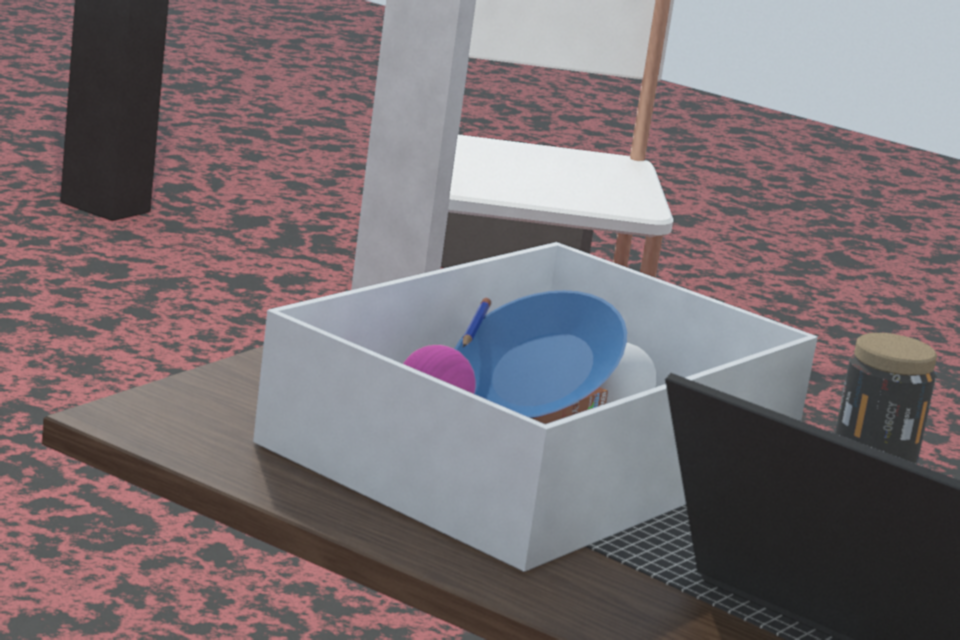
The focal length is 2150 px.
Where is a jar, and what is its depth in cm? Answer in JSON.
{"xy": [888, 394], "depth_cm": 188.9}
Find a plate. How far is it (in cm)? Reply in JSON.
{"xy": [545, 350], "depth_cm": 192.7}
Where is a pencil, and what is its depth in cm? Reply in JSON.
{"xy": [476, 321], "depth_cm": 193.3}
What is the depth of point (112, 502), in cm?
332.7
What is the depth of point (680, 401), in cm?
156.2
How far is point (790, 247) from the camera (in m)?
5.21
